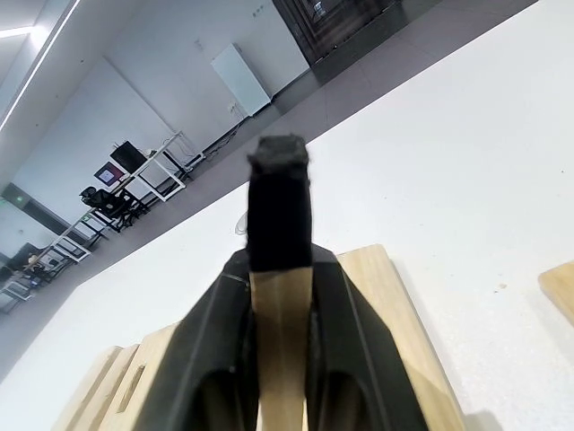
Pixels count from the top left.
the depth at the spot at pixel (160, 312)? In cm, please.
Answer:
about 32.4 cm
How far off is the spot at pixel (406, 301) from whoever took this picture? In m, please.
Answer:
about 0.139 m
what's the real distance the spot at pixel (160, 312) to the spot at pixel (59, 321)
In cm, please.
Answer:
about 47.9 cm
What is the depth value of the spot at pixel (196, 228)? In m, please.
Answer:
about 0.482 m
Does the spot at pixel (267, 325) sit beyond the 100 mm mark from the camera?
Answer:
no
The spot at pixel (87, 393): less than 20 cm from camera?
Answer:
no
